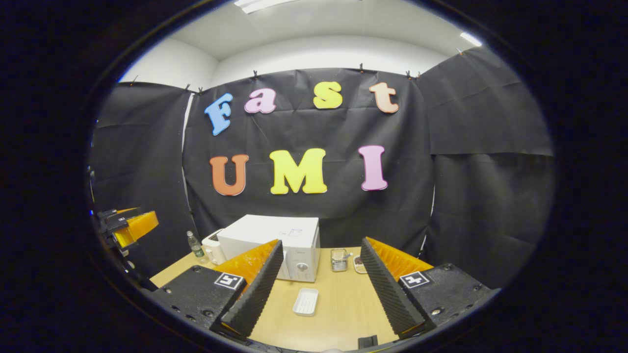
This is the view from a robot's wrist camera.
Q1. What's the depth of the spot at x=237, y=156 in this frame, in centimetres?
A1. 95.3cm

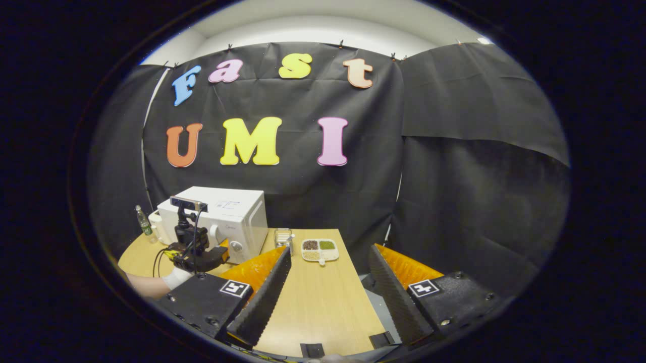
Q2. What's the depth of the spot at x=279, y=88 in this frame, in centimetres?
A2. 73.7cm

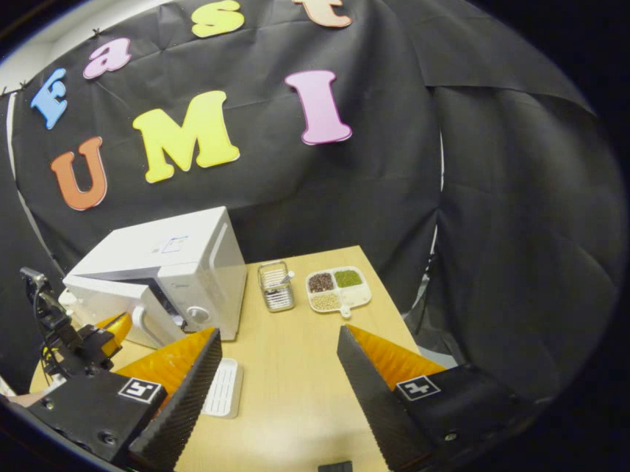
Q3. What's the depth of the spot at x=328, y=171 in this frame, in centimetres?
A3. 76.7cm

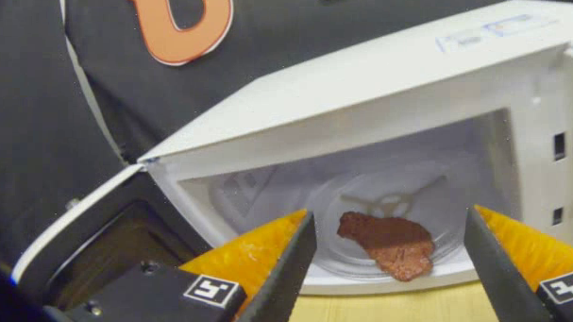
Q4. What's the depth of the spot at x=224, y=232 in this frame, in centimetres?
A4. 27.6cm

